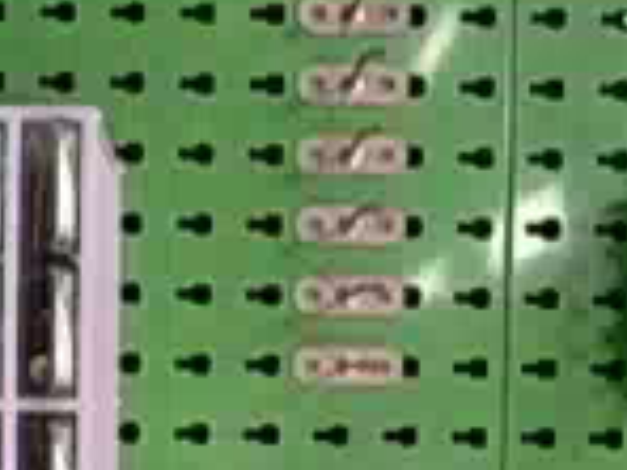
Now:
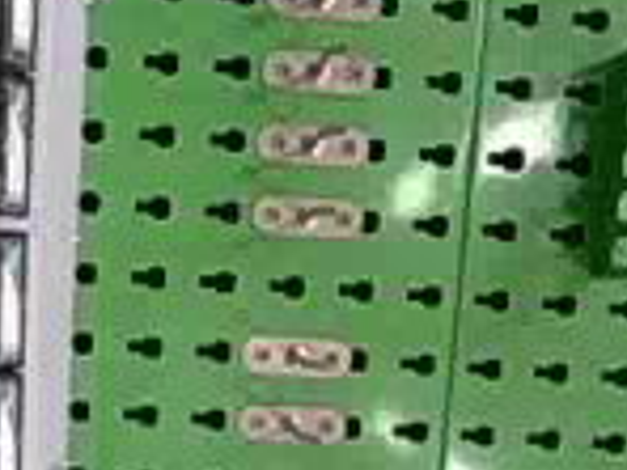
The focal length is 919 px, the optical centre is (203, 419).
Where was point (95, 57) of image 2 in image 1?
[130, 222]
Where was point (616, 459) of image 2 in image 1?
out of view
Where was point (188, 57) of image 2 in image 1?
[221, 217]
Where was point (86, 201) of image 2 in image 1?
[127, 361]
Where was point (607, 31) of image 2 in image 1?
out of view
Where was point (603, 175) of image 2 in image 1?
out of view
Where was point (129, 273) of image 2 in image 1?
[172, 429]
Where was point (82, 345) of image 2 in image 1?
out of view
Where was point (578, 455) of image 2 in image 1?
out of view
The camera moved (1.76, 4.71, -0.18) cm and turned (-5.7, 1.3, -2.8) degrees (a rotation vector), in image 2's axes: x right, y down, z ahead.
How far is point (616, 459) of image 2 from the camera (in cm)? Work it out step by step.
Match in image 1: out of view, so can't triangulate
Depth: about 70.6 cm
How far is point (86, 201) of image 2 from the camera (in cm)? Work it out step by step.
Match in image 1: (127, 361)
Lens distortion: small
Corrected for the turn = (127, 361) rotated by (5.7, -1.3, 2.8) degrees = (110, 264)
Disparity in y = 264 - 201 = 63 px
Pixels from centre = 264 - 419 = -155 px
Depth = (focal length * move down - pixels from centre * move ahead) / disparity = (919 * 4.71 - (-155) * (-0.18)) / 63 = (4328.49 - 27.9) / 63 = 4300.59 / 63 = 68.3 cm
